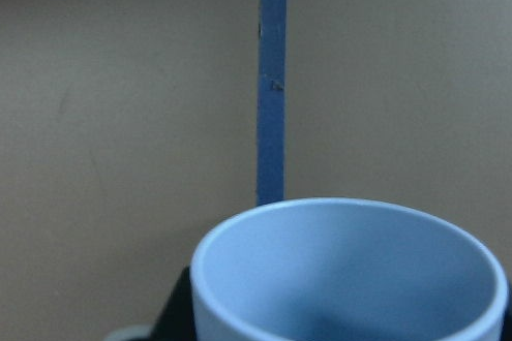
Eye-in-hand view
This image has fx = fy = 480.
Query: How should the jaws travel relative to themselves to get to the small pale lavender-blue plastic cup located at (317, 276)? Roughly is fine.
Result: You'd move 7mm to the left, 8mm up and 14mm back.
